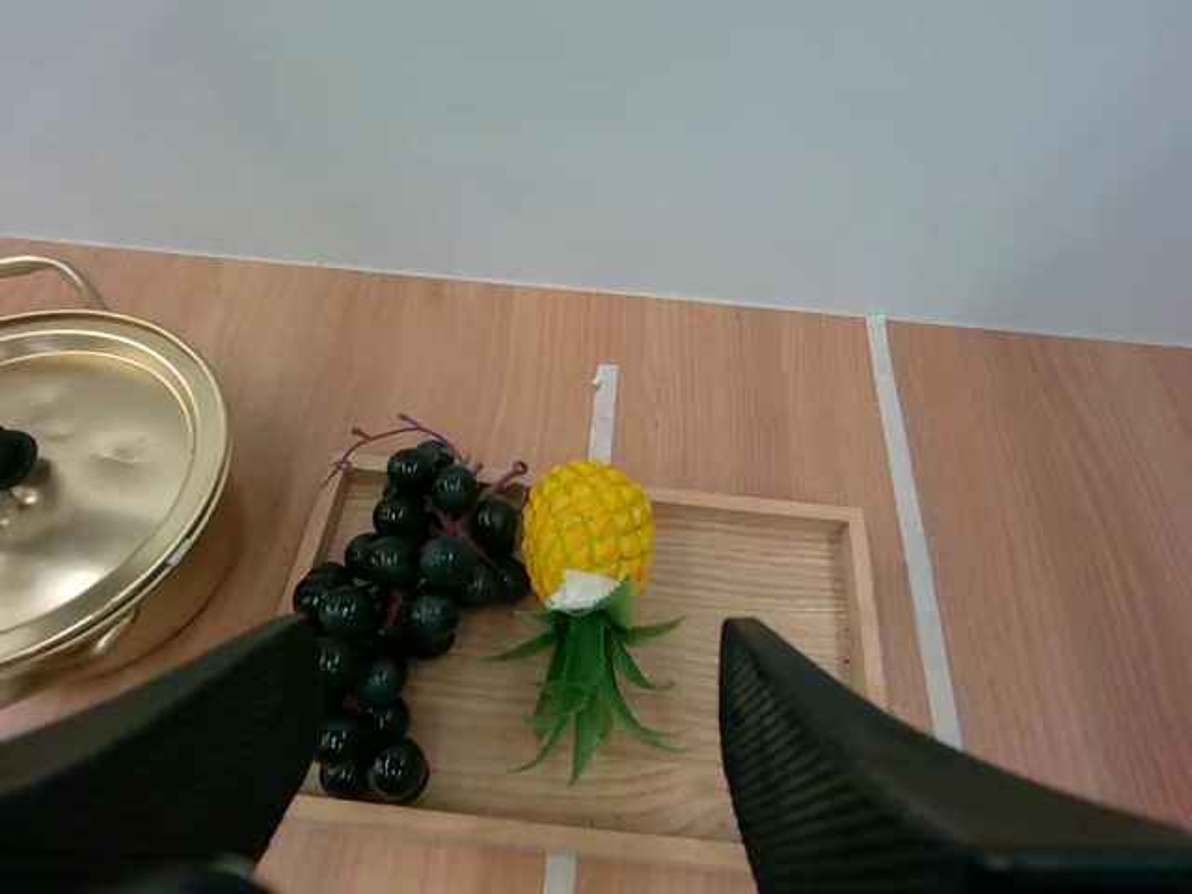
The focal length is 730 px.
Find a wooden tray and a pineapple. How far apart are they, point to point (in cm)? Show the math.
Wooden tray: at (781, 576), depth: about 34.7 cm
Pineapple: at (585, 531), depth: about 29.0 cm
Difference in the image plane: about 9.7 cm
Depth difference = 34.7 - 29.0 = 5.7 cm
Distance = sqrt(difference in the image plane^2 + depth difference^2) = sqrt(9.7^2 + 5.7^2) = 11.3 cm
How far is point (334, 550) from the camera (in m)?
0.342
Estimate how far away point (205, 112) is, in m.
0.369
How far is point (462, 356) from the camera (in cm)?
42.3
